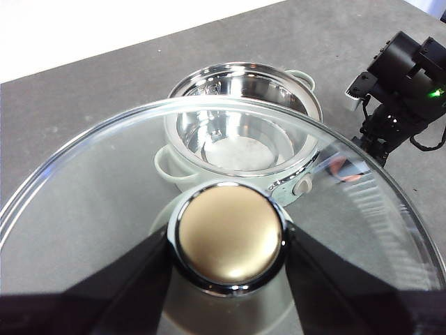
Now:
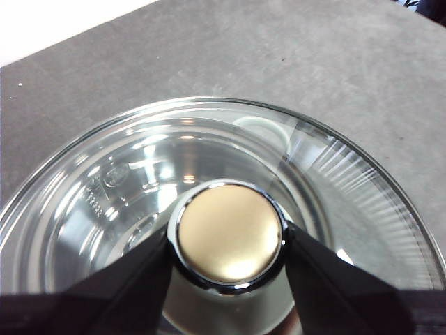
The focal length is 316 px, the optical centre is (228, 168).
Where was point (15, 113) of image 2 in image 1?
[155, 66]
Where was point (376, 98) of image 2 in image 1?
hidden
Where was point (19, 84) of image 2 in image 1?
[159, 50]
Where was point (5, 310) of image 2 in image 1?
on the gripper
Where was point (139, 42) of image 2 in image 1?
[236, 34]
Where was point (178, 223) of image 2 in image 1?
moved
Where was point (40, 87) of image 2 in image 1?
[171, 54]
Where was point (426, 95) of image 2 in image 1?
out of view
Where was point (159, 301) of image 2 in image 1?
on the gripper
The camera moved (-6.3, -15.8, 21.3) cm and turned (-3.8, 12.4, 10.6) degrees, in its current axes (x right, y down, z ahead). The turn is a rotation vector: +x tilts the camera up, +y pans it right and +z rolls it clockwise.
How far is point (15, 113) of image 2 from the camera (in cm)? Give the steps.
In image 1: (155, 66)
Lens distortion: small
Without the rotation = (155, 66) rotated by (3.8, -12.4, -10.6) degrees = (53, 56)
Parallax in y = 56 − 113 = -57 px
Pixels from centre = 56 − 168 = -112 px
Depth = (focal length × move down − pixels from centre × move ahead) ÷ parallax = (316 × (-15.8) − (-112) × 21.3) ÷ (-57) = (-4992.8 − (-2385.6)) ÷ (-57) = -2607.2 ÷ (-57) = 45.7 cm
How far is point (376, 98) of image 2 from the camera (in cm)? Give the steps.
In image 1: hidden, so can't triangulate
Depth ≈ 54.6 cm
